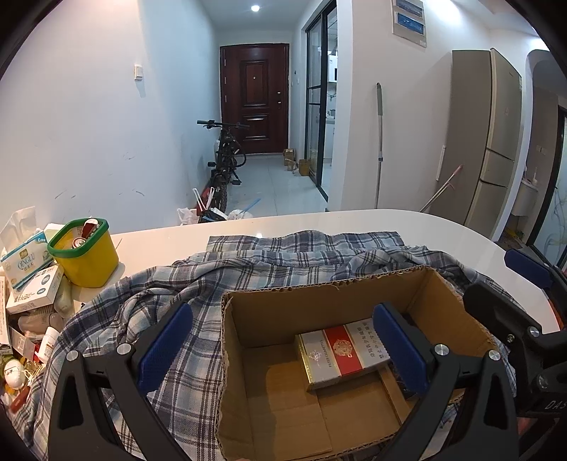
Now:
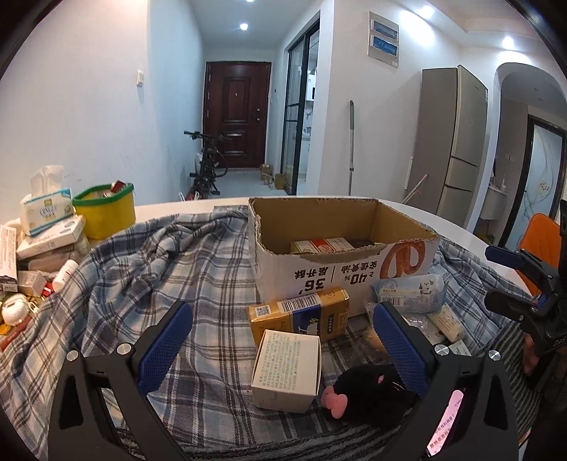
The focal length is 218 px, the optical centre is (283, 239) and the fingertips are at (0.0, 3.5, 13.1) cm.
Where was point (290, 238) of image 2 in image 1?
[294, 330]
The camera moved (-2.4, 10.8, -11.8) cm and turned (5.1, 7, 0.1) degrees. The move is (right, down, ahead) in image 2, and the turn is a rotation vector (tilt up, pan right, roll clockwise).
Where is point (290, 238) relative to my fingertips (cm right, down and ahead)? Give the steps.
Same point in image 1: (294, 330)
Lens distortion: small
Without the rotation = (294, 330) rotated by (-5.1, -7, -0.1) degrees = (267, 354)
Shift in y = 354 - 238 = 116 px
Pixels from centre = 354 - 239 = 115 px
Depth = (focal length * move down - pixels from centre * move ahead) / shift = (218 * 10.8 - 115 * (-11.8)) / 116 = (2354.4 - (-1357)) / 116 = 3711.4 / 116 = 32.0 cm
Right of the camera = (x - centre x) * depth / focal length = (290 - 283) * 32.0 / 218 = 1.0 cm
Down from the camera = (y - centre y) * depth / focal length = (238 - 239) * 32.0 / 218 = -0.1 cm
Offset = (right, down, depth) - fingertips = (1.0, -0.1, 32.0) - (0.0, 3.5, 13.1) = (1.0, -3.6, 18.9) cm
Between the fingers? no
